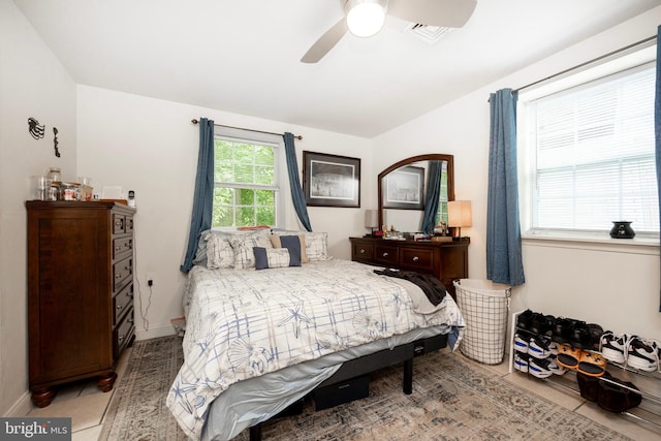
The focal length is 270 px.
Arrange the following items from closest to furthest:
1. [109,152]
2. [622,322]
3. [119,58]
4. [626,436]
[626,436] → [622,322] → [119,58] → [109,152]

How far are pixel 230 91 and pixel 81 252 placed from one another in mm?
1943

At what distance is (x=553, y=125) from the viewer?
240cm

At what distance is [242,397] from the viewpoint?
4.28 feet

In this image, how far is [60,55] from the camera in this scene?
2.21 meters

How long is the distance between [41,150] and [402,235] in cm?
350

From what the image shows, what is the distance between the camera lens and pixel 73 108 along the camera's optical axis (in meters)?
2.59

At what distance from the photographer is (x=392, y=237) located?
366cm

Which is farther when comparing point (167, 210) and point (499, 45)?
point (167, 210)

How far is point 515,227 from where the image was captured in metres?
2.38

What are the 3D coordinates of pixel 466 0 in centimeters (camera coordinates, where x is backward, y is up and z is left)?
(-135, 108, -67)

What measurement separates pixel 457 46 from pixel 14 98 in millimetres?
2990

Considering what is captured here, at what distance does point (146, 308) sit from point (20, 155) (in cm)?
178

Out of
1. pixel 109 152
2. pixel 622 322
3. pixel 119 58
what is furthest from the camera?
pixel 109 152

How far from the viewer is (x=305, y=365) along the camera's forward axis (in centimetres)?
149

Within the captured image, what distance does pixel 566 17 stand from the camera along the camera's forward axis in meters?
1.82

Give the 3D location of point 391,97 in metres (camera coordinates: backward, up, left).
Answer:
(-3.00, 1.34, -0.67)

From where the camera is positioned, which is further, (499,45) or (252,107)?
(252,107)

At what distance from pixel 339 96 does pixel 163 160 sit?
204cm

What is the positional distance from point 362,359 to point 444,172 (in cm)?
232

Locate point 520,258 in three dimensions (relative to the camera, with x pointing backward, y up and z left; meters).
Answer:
(-2.39, -0.33, -1.65)

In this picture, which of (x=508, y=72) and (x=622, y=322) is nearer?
(x=622, y=322)

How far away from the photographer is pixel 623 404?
1.64 metres
